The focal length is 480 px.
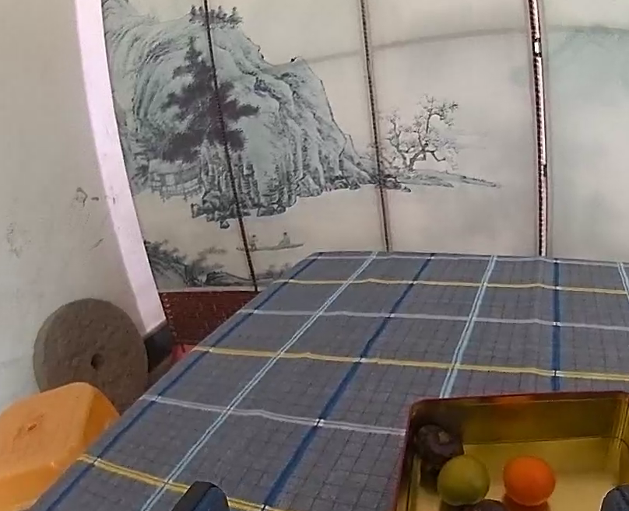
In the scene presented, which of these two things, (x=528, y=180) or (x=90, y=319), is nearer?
(x=528, y=180)

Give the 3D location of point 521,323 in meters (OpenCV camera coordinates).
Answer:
(0.242, 0.075, 0.520)

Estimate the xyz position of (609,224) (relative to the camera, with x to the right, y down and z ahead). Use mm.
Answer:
(637, -94, 912)

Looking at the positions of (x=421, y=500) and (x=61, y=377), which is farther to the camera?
(x=61, y=377)

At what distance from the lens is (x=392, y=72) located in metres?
1.191

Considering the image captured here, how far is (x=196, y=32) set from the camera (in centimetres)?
141.3

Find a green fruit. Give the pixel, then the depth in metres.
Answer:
(464, 481), 0.277 metres

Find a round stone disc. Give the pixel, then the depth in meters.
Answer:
(88, 345), 1.563 meters

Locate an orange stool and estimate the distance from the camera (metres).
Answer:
(41, 438), 0.763 metres

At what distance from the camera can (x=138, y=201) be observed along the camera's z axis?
1.768 metres

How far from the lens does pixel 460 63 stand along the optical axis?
1030 millimetres

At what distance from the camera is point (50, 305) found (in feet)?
5.037

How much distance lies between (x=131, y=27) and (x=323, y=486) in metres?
1.697

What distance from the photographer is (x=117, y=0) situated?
1493mm

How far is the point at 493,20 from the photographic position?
92.5cm

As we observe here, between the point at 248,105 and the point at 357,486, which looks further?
the point at 248,105

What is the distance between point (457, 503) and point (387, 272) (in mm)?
491

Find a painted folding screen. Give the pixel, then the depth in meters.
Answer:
(487, 58), 0.971 meters

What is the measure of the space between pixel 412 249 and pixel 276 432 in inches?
38.36

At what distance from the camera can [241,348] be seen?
58.8 centimetres

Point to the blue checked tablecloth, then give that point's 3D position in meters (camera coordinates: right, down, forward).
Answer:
[565, 322], at (0.294, 0.072, 0.504)

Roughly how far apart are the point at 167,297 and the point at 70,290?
1.376 ft
